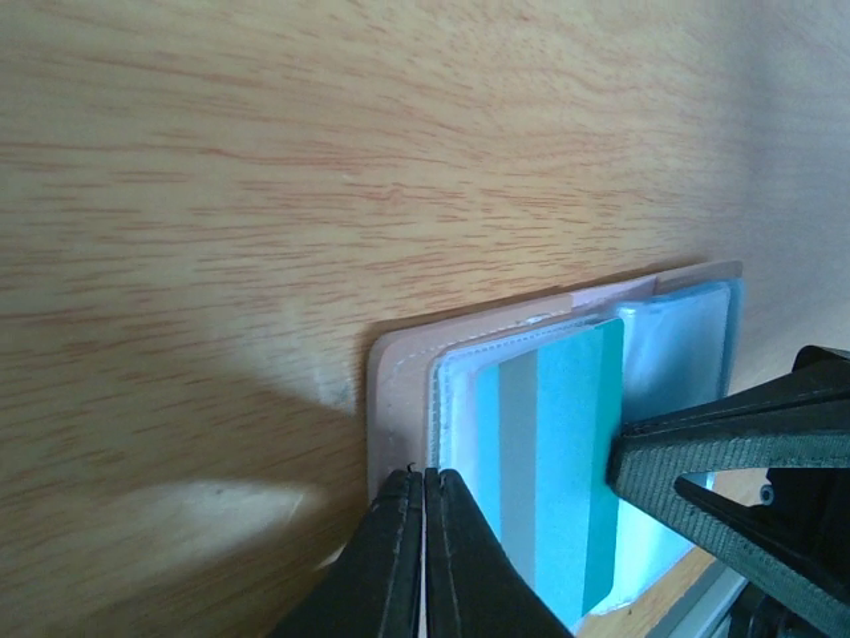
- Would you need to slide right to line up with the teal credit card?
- Yes
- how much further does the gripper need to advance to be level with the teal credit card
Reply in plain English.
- Close to 1.1 inches.
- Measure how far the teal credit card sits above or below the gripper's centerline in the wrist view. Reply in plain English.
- Offset is 0.1 inches up.
